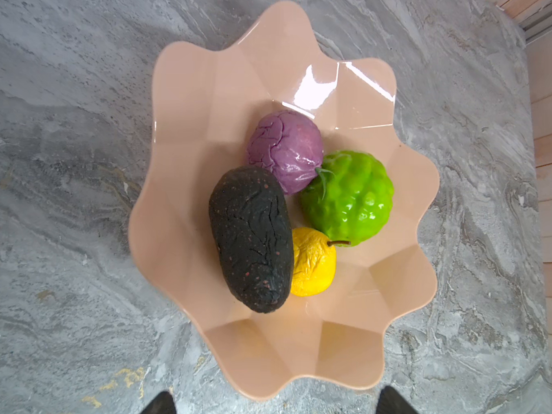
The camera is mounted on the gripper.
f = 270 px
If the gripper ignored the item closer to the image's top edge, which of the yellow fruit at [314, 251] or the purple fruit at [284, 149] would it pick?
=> the yellow fruit
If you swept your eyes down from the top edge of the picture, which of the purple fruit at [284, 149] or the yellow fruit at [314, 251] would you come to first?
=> the purple fruit
